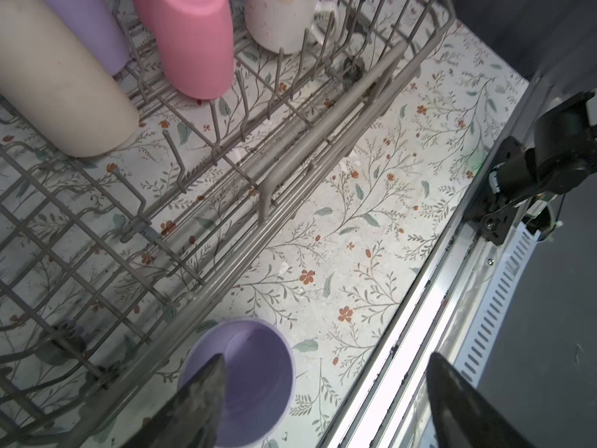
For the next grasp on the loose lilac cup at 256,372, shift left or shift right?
My answer: left.
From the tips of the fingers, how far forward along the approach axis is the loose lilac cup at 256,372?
109 millimetres more.
